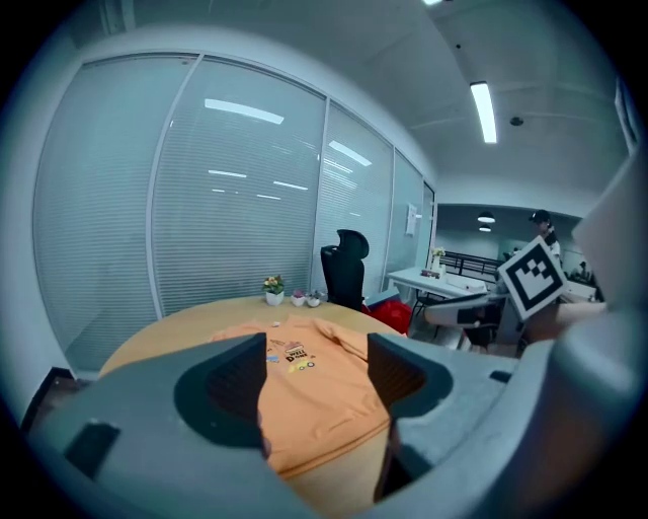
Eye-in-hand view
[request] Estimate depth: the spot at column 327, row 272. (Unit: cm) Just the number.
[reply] 115.5
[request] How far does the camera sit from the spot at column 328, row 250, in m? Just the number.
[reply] 0.972
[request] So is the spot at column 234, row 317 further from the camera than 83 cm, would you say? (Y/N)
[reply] N.
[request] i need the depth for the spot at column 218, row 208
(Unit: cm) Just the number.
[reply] 77.8
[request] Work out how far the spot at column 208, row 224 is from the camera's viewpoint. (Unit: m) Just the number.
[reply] 0.760
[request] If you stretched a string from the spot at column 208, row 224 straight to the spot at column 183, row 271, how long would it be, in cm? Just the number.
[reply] 31.2
